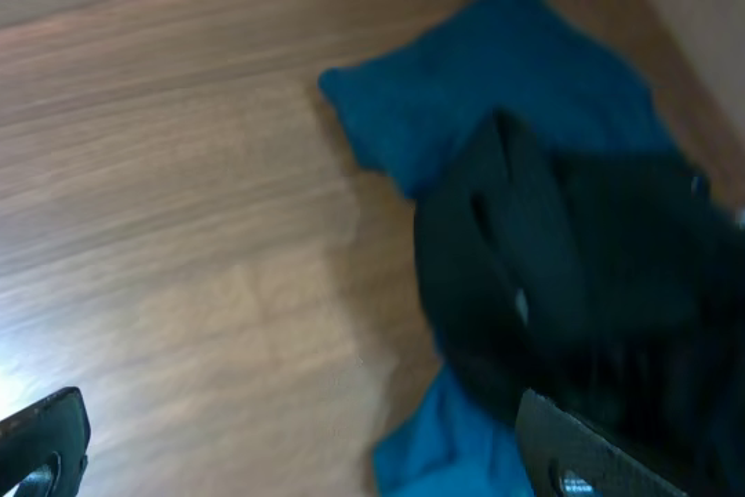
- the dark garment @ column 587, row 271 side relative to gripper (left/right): Right.
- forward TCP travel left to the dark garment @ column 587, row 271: 7.5 inches.
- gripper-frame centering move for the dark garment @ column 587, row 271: 7.1 inches right, 2.6 inches down.
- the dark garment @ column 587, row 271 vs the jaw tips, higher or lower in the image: Higher.
